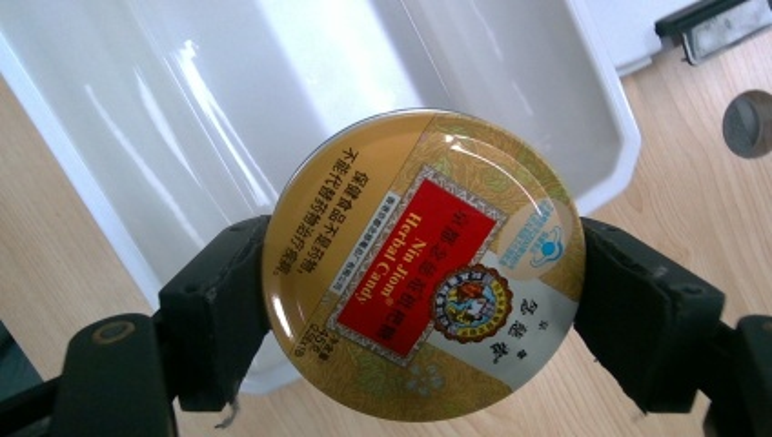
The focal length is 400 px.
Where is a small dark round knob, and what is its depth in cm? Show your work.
Pixel: (749, 124)
Edges: (746, 91), (746, 157)
Size in the image = 157 - 91 = 66 px
Physical size: about 4.6 cm
Depth = focal length * physical size / size in the image = 400 * 4.6 / 66 = 27.9 cm
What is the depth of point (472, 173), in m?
0.079
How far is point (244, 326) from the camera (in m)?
0.078
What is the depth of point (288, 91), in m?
0.246
